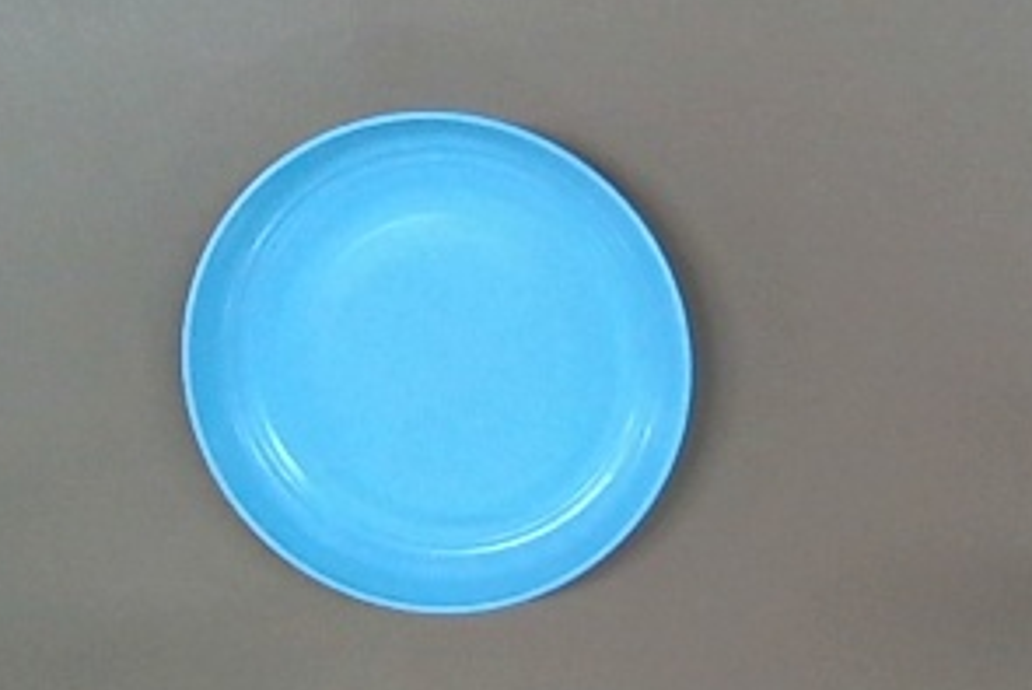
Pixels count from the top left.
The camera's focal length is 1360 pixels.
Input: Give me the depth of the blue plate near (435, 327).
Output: It's about 54.5 centimeters away.
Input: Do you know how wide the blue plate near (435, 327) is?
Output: It's about 20.1 centimeters across.
